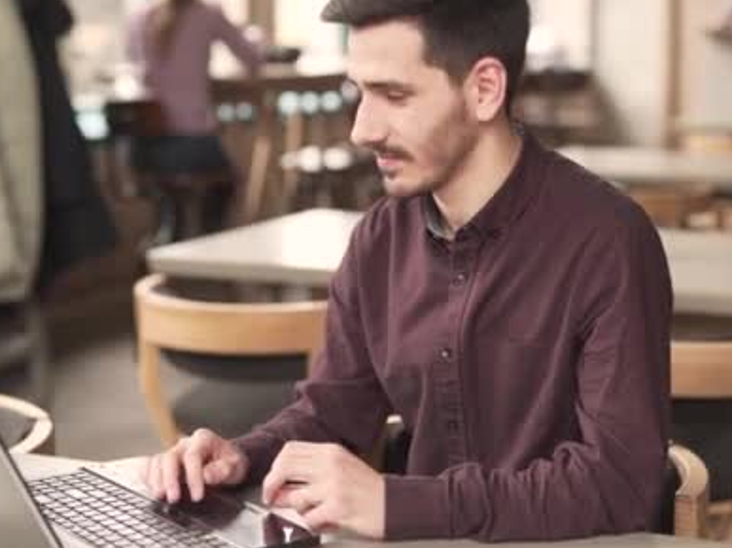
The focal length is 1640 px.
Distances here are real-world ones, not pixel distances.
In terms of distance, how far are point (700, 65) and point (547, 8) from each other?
1.20m

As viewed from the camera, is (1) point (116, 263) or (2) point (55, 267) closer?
(2) point (55, 267)

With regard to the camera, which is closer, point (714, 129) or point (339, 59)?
point (714, 129)

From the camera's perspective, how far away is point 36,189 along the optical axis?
4.73 m

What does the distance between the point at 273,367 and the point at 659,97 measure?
347 inches

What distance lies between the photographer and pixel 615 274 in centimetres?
161

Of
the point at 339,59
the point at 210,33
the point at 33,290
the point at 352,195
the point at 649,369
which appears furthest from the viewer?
the point at 339,59

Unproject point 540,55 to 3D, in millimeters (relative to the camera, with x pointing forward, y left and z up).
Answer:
(11113, -1184, 1488)

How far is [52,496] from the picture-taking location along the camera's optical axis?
1536 mm

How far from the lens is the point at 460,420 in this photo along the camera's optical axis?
173 cm

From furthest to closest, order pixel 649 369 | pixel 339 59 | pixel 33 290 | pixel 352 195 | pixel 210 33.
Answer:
pixel 339 59 > pixel 352 195 > pixel 210 33 > pixel 33 290 > pixel 649 369

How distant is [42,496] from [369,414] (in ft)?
1.45

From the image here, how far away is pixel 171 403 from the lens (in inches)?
119

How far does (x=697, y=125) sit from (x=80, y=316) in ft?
8.97

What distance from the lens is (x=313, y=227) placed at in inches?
148

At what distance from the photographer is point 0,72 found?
4645 mm

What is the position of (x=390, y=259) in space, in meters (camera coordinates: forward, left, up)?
(1.79, -0.03, 0.02)

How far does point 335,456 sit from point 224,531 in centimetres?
12

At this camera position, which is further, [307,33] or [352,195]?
[307,33]

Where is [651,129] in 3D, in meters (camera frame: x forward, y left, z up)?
(11.44, -2.01, 1.02)

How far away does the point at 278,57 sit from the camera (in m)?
7.71

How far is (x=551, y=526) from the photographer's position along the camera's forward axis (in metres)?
1.44

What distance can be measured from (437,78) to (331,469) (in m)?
0.42
